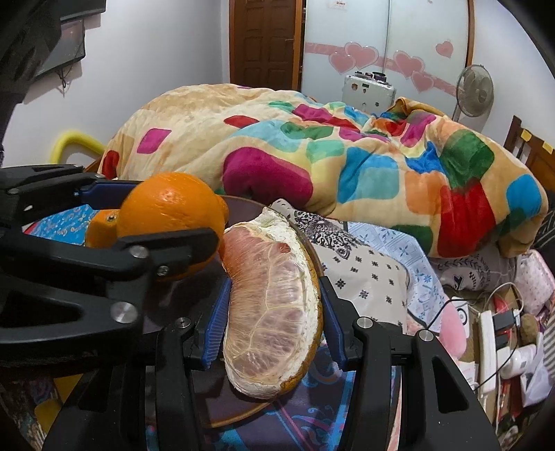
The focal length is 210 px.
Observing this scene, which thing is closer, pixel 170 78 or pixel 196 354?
pixel 196 354

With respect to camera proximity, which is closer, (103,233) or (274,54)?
(103,233)

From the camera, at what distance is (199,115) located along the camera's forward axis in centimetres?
51.9

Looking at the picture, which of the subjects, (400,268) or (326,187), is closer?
(400,268)

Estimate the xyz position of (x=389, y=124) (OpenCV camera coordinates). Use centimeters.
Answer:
(48.3, -43.1, 70.0)

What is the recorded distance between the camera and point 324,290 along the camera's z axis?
0.332 ft

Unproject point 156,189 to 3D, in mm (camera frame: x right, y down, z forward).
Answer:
(-58, -21, 97)

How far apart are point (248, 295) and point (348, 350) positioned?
58 mm

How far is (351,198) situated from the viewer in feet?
1.170

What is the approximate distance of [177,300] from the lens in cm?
13.9

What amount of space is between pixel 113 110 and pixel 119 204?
4.936 ft

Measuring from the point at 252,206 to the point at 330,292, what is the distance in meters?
0.118

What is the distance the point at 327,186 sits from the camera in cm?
34.8

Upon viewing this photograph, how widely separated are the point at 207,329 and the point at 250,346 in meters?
0.026

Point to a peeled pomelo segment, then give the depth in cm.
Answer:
[274,312], 9.6 cm

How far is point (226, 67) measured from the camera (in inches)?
80.06

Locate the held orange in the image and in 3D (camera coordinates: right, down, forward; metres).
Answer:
[170,215], at (-0.048, -0.007, 0.094)

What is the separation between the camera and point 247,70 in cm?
203.7

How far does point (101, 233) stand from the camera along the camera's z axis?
0.121 meters
